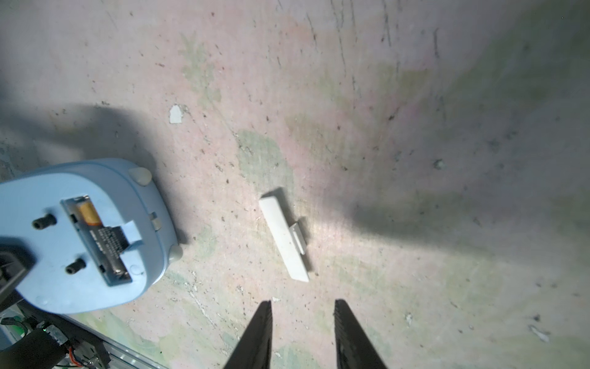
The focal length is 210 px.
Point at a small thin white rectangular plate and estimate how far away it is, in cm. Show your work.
Location: (283, 236)
Edge pixels: (268, 196), (304, 281)
Size in pixels = √((304 - 268)² + (281 - 196)²) = 92 px
Physical size ≈ 6.0 cm
Distance = focal length · physical size / size in pixels = 210 · 6.0 / 92 = 13.7 cm
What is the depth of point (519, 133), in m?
0.081
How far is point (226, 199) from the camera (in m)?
0.140
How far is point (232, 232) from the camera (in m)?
0.149
